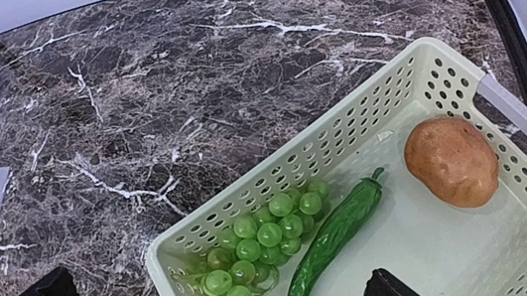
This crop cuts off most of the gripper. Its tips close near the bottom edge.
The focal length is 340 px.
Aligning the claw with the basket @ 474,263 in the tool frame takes 209 millimeters right and 109 millimeters down.
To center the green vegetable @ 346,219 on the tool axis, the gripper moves 99 millimeters right and 89 millimeters down.
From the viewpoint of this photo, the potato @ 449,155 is 222 millimeters away.
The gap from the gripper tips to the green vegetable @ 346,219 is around 185 millimeters.
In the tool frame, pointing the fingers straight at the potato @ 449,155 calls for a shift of 177 millimeters right and 33 millimeters down.
